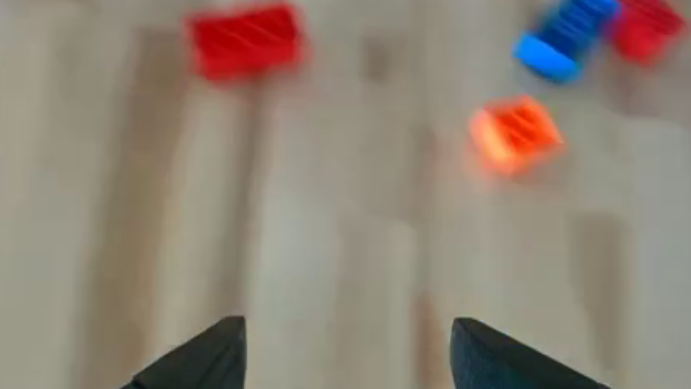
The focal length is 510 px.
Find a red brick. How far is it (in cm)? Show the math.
Pixel: (247, 38)
Edges: (194, 49), (300, 33)
Apparent size = sqrt((300 - 194)^2 + (49 - 33)^2) = 107 px
Actual size ≈ 6.2 cm
Distance = focal length * actual size / apparent size = 510 * 6.2 / 107 = 29.6 cm
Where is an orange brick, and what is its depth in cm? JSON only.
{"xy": [515, 133], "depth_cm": 28.9}
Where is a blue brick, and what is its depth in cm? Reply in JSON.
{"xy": [565, 33], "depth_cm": 31.4}
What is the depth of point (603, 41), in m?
0.342
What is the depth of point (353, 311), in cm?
27.6
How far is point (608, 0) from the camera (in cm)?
32.1
